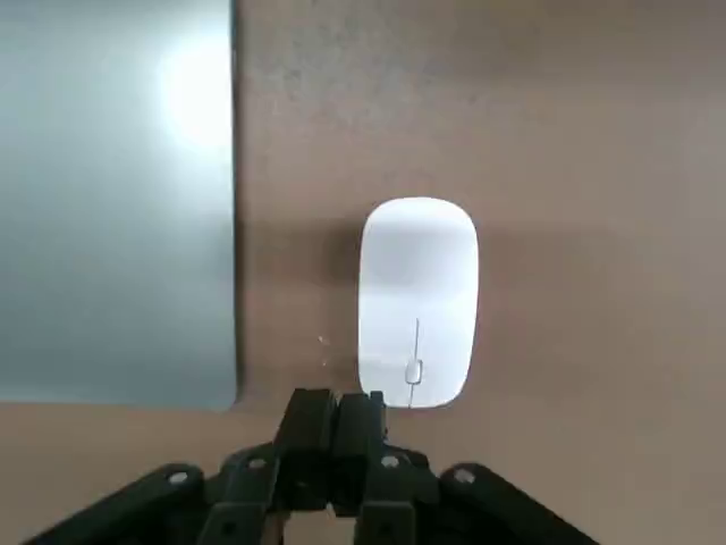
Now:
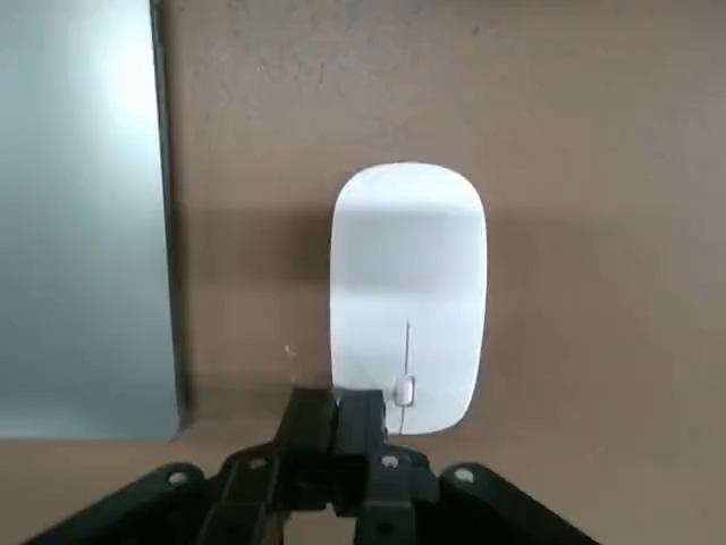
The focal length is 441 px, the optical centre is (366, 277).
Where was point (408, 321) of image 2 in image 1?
[418, 319]
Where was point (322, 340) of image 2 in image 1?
[349, 331]
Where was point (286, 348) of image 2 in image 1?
[320, 338]
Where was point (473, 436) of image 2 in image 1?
[467, 410]
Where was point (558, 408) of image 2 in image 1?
[535, 388]
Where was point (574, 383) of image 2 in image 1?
[547, 368]
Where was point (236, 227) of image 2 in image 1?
[285, 242]
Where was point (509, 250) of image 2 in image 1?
[496, 262]
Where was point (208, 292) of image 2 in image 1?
[261, 292]
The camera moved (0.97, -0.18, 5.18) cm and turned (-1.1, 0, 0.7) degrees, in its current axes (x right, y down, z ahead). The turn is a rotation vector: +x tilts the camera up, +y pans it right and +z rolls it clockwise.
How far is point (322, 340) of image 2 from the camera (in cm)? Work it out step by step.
Same point in image 1: (349, 331)
Lens distortion: small
Without the rotation = (349, 331) rotated by (1.1, 0, -0.7) degrees = (350, 323)
Disparity in x = 350 − 322 = 28 px
Pixels from centre = 350 − 366 = -16 px
Depth = (focal length × move right − pixels from centre × move ahead) / disparity = (441 × 0.97 − (-16) × 5.18) / 28 = (427.77 − (-82.88)) / 28 = 510.65 / 28 = 18.2 cm
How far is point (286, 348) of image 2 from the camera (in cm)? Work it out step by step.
Same point in image 1: (320, 338)
Lens distortion: small
Without the rotation = (320, 338) rotated by (1.1, 0, -0.7) degrees = (321, 330)
Disparity in x = 321 − 286 = 35 px
Pixels from centre = 321 − 366 = -45 px
Depth = (focal length × move right − pixels from centre × move ahead) / disparity = (441 × 0.97 − (-45) × 5.18) / 35 = (427.77 − (-233.1)) / 35 = 660.87 / 35 = 18.9 cm
